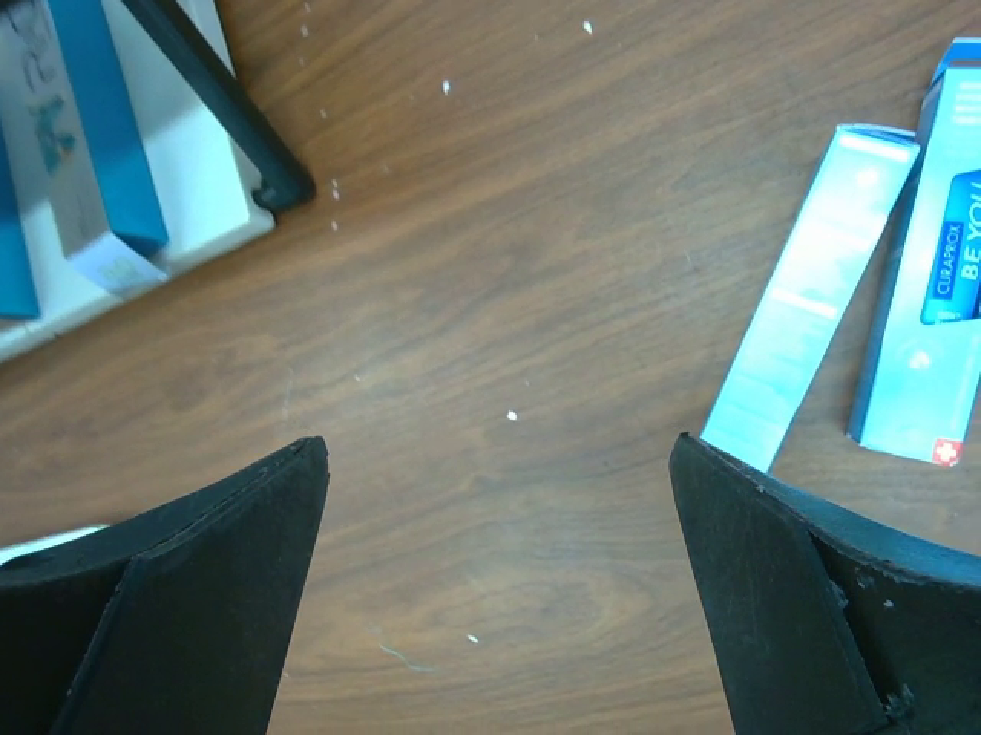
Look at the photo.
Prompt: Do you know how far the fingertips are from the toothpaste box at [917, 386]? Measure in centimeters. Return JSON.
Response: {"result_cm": 20.0}

